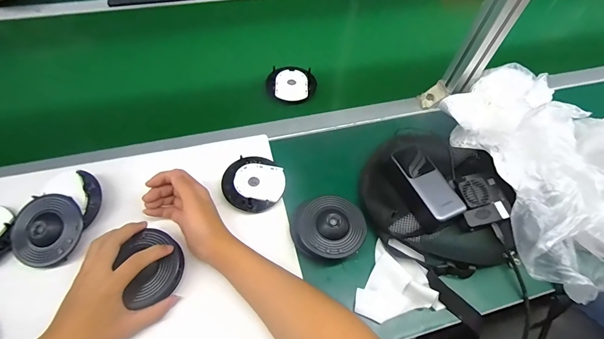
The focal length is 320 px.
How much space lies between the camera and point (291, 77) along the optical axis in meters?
0.620

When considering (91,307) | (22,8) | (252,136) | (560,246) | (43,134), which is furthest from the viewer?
(43,134)

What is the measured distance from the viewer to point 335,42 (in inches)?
36.45

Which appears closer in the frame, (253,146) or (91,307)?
(91,307)

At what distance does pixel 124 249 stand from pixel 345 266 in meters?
0.288

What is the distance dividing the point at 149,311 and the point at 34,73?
69.9cm

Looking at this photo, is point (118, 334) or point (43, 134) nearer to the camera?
point (118, 334)

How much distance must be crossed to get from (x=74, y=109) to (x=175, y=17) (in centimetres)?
35.7

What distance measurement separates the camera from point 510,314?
41.45 inches

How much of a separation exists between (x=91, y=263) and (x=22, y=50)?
0.631m

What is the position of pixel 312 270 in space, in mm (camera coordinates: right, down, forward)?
(14, 140, 447)

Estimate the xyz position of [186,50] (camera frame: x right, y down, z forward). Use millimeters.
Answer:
(-304, -315, 856)

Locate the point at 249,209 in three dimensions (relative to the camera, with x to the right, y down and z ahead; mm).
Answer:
(-76, 58, 474)

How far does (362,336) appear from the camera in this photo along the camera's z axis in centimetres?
38.6

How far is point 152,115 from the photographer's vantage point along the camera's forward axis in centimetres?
92.2

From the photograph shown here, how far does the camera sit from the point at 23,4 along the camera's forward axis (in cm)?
69.5

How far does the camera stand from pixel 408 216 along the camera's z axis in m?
0.497

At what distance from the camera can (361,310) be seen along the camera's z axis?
427 millimetres

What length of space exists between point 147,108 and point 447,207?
2.692 feet

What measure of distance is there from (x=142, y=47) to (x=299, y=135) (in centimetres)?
52.2

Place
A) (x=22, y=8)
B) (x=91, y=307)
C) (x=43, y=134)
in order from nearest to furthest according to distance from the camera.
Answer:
1. (x=91, y=307)
2. (x=22, y=8)
3. (x=43, y=134)

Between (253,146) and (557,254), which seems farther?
(253,146)

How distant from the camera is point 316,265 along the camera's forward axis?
45.1cm
